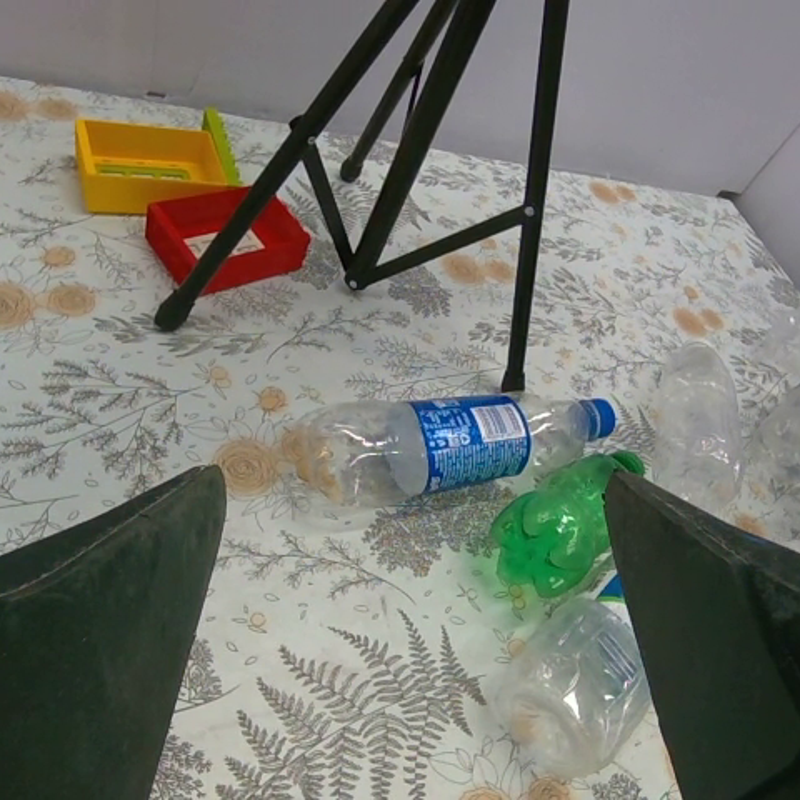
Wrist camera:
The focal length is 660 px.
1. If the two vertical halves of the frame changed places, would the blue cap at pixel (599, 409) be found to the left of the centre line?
yes
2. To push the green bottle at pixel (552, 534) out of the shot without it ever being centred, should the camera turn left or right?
left
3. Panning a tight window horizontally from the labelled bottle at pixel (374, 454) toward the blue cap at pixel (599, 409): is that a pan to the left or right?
right
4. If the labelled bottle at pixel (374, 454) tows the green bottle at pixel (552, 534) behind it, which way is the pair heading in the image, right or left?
left
